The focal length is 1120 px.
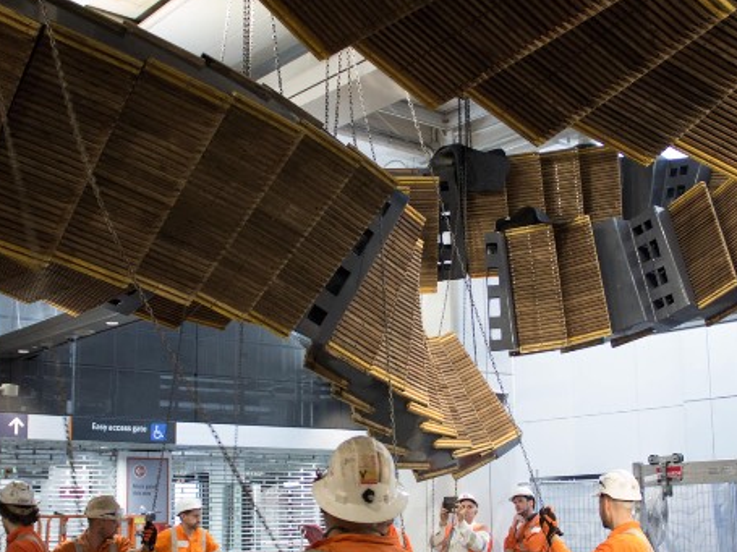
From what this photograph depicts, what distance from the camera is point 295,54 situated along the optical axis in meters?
10.9

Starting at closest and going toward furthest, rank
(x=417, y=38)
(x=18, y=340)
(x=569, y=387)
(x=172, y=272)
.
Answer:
(x=417, y=38)
(x=172, y=272)
(x=18, y=340)
(x=569, y=387)

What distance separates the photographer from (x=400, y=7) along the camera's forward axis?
4.24m

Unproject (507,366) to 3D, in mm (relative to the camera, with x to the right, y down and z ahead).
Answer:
(1682, 1094, 13471)

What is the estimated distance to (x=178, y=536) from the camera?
10.9m

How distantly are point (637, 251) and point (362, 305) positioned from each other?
87.0 inches

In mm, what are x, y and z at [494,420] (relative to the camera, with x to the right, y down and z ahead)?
(1067, 1217, 9414)

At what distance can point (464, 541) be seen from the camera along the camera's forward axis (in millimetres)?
11113

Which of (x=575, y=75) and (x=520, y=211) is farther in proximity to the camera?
(x=520, y=211)

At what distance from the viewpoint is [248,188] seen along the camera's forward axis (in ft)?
18.9

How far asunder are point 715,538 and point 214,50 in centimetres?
844

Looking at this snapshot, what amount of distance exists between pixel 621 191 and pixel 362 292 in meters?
2.25

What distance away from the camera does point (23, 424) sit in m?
14.8

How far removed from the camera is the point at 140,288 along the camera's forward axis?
569cm

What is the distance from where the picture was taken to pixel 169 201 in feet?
18.3

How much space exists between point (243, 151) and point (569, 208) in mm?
3030

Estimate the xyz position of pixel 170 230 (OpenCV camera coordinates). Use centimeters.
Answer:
(-100, -23, 576)

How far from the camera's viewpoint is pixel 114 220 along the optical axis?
5.59 meters

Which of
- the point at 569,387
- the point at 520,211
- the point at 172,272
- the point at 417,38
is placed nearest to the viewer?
the point at 417,38

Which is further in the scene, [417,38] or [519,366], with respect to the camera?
[519,366]

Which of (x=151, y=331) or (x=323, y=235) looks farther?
(x=151, y=331)

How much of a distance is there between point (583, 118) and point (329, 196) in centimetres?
160

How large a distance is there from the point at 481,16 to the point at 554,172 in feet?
11.9
